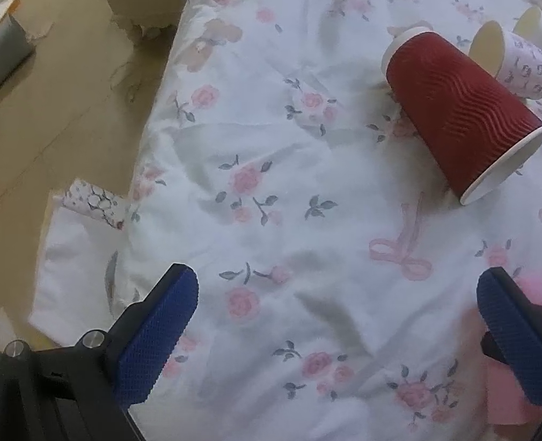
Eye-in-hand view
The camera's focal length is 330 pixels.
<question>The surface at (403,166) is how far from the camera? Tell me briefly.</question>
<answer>Approximately 230 millimetres.</answer>
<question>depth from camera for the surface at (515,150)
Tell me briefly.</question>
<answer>Its depth is about 150 millimetres.</answer>
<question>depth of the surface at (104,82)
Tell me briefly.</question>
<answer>The camera is 866 millimetres from the surface at (104,82).</answer>
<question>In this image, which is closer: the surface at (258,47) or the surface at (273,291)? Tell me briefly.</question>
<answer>The surface at (273,291), by the look of it.</answer>
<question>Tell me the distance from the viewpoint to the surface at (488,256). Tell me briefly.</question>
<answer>About 210 millimetres.</answer>
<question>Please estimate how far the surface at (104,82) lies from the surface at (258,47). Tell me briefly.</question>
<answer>~840 millimetres</answer>
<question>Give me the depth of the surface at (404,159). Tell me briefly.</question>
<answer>The surface at (404,159) sits about 231 millimetres away.</answer>
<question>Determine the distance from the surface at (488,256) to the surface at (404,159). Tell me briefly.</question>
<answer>Approximately 102 millimetres.</answer>
